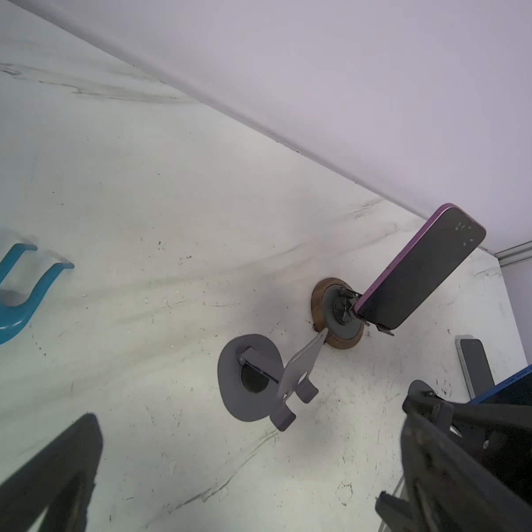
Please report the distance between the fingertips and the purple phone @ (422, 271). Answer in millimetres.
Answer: 298 mm
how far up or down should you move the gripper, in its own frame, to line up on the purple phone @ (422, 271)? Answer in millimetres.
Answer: down 69 mm
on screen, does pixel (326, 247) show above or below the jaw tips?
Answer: above
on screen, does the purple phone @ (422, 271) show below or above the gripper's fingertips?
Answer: above
